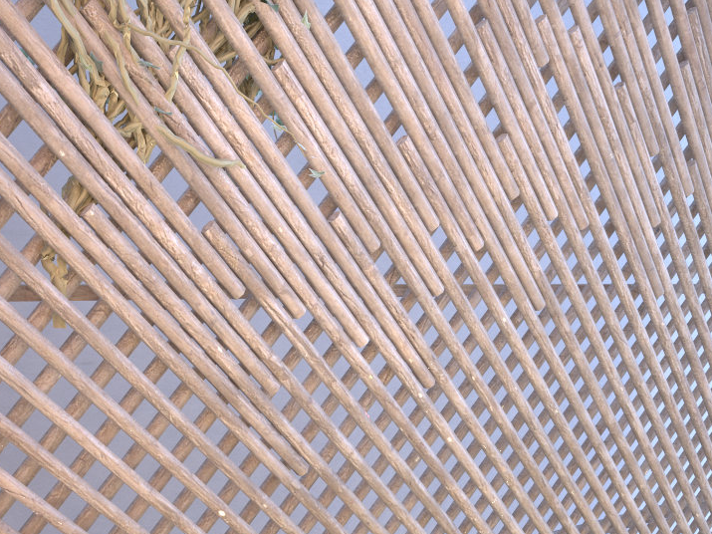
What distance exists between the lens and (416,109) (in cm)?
207

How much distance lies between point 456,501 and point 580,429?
0.58m

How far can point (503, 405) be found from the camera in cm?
238

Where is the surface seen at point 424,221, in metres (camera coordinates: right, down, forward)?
(0.16, -0.09, 2.10)

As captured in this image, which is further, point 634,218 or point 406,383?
point 634,218

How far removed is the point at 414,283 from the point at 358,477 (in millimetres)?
1736

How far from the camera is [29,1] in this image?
1618mm

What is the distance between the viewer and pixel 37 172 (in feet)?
5.10

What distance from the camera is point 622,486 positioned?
105 inches

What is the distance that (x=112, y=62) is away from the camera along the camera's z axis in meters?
1.64

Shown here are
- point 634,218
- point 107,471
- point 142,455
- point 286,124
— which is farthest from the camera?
point 107,471

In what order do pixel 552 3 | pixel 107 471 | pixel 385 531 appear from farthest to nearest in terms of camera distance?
pixel 107 471, pixel 552 3, pixel 385 531

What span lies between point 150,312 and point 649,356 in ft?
5.44

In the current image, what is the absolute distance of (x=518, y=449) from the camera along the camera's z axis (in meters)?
2.34

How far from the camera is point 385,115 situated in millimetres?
3621

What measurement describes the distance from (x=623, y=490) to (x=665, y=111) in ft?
3.49

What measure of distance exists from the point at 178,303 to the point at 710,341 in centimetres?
191

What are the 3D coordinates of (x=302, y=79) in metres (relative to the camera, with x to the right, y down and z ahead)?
(-0.11, -0.34, 1.89)

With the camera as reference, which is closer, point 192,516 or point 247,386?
point 247,386

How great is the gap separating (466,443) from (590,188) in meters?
1.69

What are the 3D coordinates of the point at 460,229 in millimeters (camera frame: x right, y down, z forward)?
(248, -76, 2165)

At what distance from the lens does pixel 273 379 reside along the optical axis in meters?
1.84

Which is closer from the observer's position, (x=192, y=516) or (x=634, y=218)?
(x=634, y=218)
